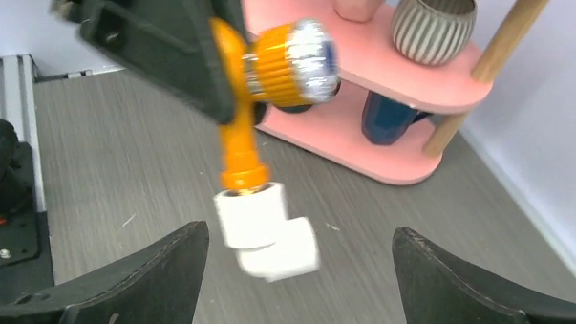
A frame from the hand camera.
As the wrist camera sees it, which direction, right or left, takes the gripper away from contact with the ribbed cup? Answer: left
Is the ribbed cup inside a full-height crop that spans from the image's left edge to the gripper? Answer: no
